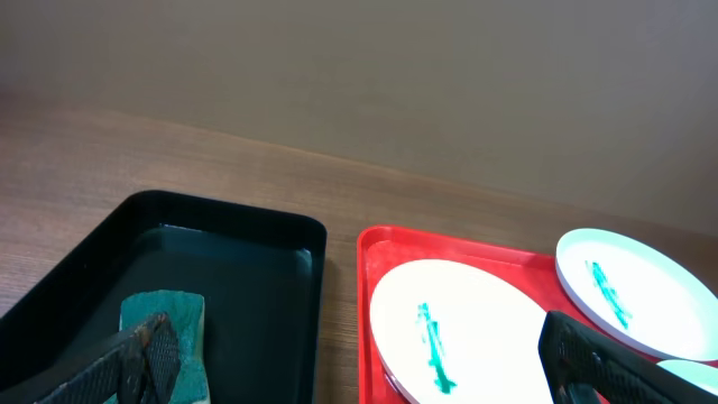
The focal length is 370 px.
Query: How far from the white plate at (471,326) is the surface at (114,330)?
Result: It's about 29.5cm.
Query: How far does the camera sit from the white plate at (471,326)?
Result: It's roughly 34.4cm from the lens.
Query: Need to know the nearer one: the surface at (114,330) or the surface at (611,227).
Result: The surface at (114,330), I think.
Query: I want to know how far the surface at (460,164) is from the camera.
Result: Somewhere near 61.7cm.
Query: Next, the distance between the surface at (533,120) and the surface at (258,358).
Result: They're about 53.1cm apart.
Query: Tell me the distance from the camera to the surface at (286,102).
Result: The depth is 55.8cm.
